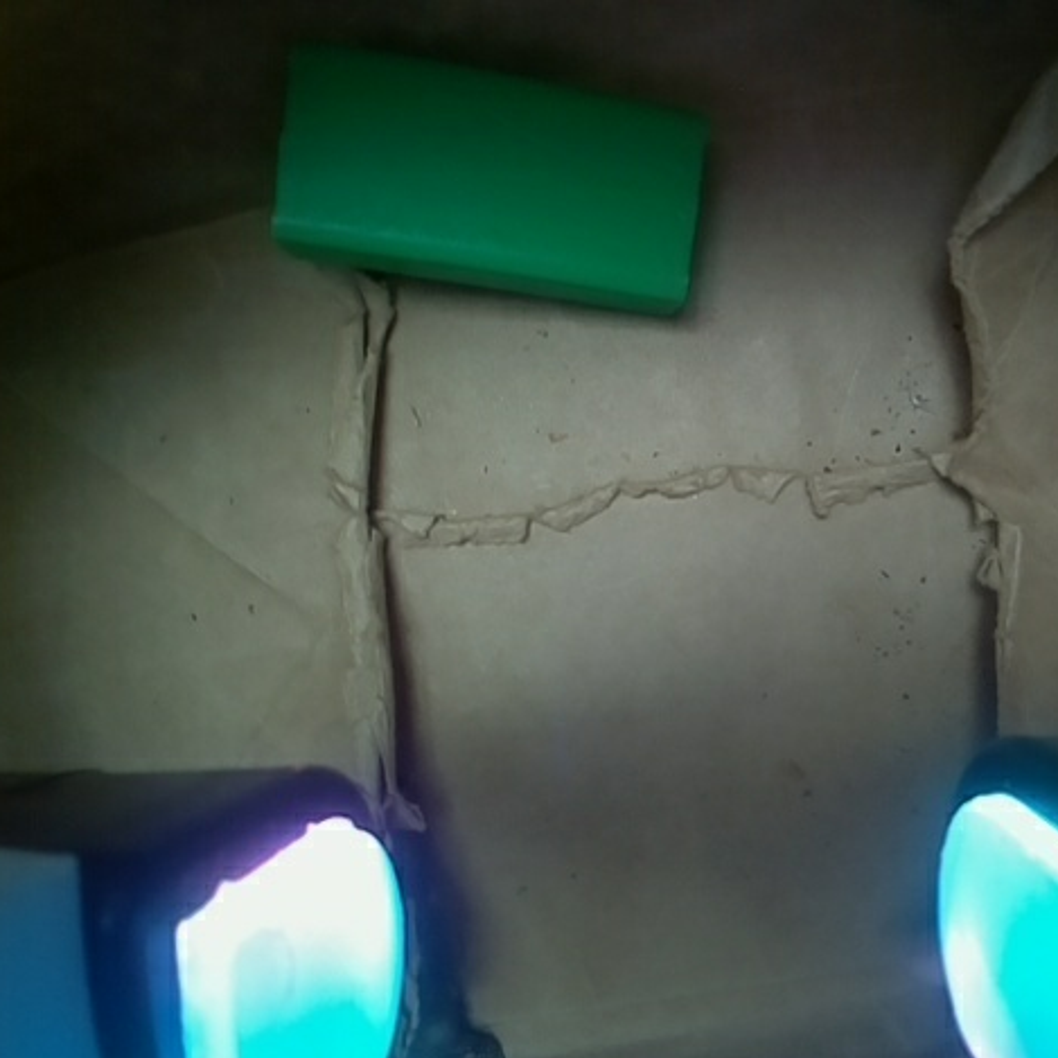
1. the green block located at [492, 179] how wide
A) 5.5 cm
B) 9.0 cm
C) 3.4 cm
C)
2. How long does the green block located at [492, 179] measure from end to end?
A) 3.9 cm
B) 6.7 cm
B)
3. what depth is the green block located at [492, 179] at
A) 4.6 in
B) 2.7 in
A)
